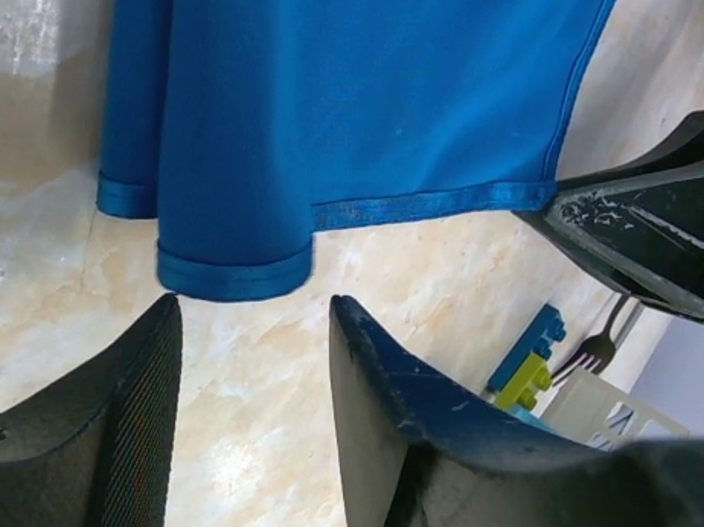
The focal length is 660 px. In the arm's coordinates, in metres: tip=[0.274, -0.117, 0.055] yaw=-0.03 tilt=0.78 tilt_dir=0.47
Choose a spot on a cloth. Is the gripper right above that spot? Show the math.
Cloth: at (364, 2)
Where the gripper would land: (243, 303)
Gap right in the image ≈ 0.072 m
Gap up in the image ≈ 0.053 m
Image right, in the arm's axes = (cos(yaw), sin(yaw)) = (cos(-0.03), sin(-0.03)) = (1.000, -0.030)
Image up, in the arm's axes = (-sin(yaw), cos(yaw)) = (0.030, 1.000)
Move = gap right · image right + gap up · image up = 0.072 · (1.000, -0.030) + 0.053 · (0.030, 1.000) = (0.074, 0.051) m
Target = tip + move = (0.274, -0.117) + (0.074, 0.051) = (0.348, -0.066) m
Distance to move = √(0.074² + 0.051²) = 0.090 m
Lined up (within 0.02 m)? 0.090 ≥ 0.02, so no
